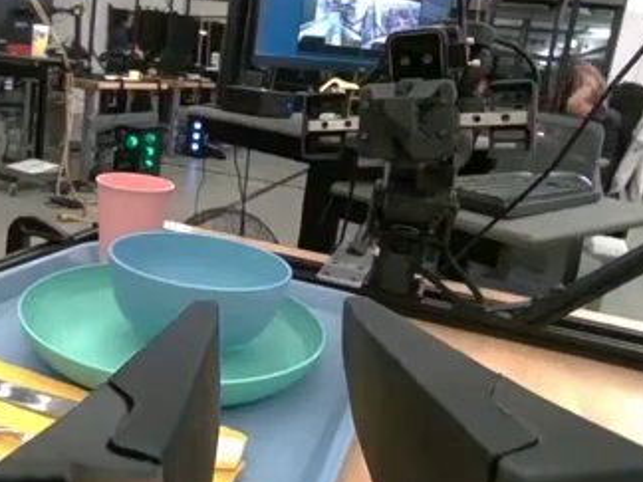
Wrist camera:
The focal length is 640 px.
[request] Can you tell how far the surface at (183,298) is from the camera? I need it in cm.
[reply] 48.9 cm.
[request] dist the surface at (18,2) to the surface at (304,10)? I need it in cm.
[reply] 389.3 cm.
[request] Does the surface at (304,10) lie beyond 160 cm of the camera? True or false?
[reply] False.
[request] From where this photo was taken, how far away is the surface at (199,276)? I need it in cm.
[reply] 62.6 cm.
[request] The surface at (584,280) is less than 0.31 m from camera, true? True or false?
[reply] False.
